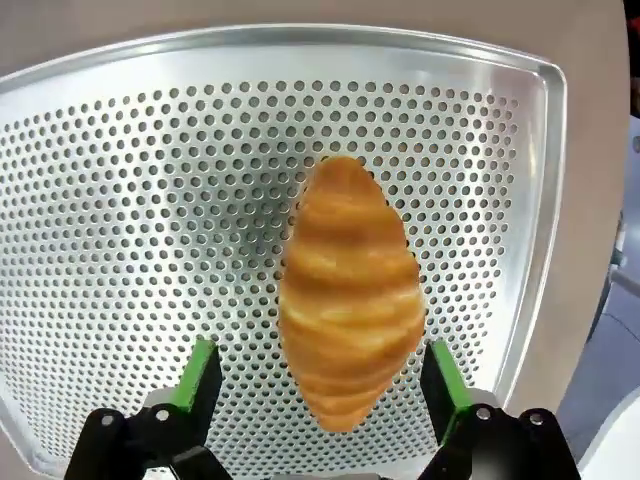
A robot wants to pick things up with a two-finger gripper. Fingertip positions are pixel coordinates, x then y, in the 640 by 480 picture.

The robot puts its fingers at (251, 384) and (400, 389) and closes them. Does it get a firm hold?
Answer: No

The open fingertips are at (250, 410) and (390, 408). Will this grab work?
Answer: No

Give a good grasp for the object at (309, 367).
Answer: [[251, 300], [426, 326]]

